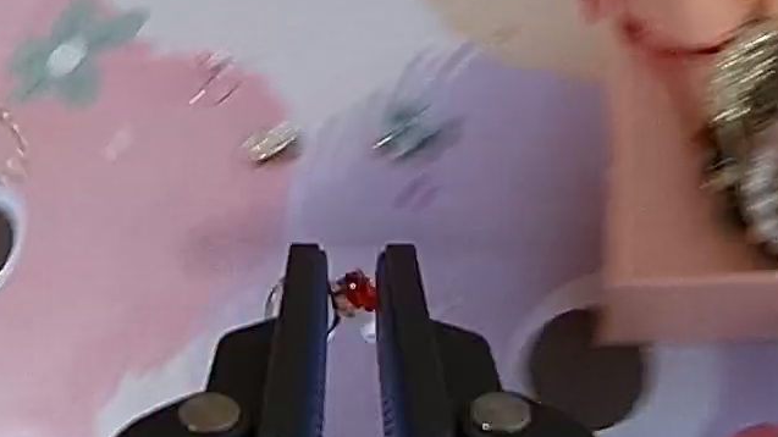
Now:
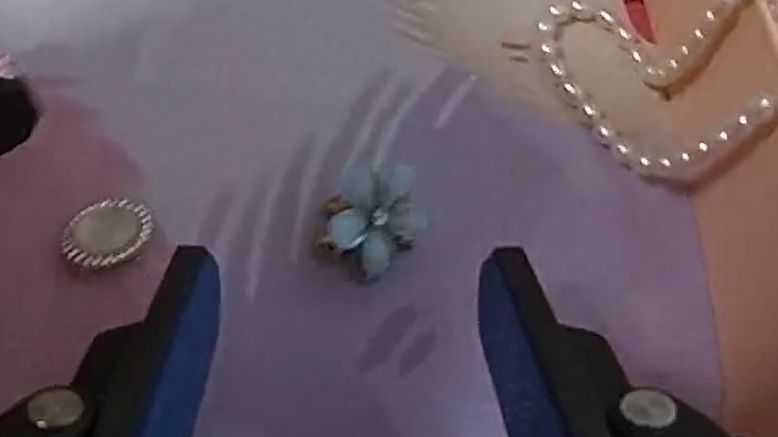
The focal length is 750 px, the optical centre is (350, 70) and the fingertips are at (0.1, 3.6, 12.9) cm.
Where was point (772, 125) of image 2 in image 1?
[662, 73]
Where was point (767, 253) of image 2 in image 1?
[644, 152]
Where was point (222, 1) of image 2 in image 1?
[336, 11]
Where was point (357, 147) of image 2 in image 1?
[406, 91]
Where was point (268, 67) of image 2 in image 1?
[359, 49]
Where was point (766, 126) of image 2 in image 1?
[659, 74]
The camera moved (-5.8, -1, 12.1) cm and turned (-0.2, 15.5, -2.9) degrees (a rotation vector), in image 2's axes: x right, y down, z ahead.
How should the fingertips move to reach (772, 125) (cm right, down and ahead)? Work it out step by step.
Match in image 1: (662, 73)
Lens distortion: too large to triangulate
Estimated depth ≈ 12.2 cm
Right of the camera ≈ 7.8 cm
Down from the camera ≈ 1.0 cm
From the fingertips = (right, down, depth) - fingertips = (7.8, 1.0, 12.2) - (0.1, 3.6, 12.9) = (7.7, -2.6, -0.7) cm
Between the fingers? no
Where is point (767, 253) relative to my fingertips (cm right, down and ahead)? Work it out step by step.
Match in image 1: (644, 152)
Lens distortion: too large to triangulate
Estimated depth ≈ 11.9 cm
Right of the camera ≈ 7.6 cm
Down from the camera ≈ 3.3 cm
From the fingertips = (right, down, depth) - fingertips = (7.6, 3.3, 11.9) - (0.1, 3.6, 12.9) = (7.5, -0.3, -1.0) cm
Between the fingers? no
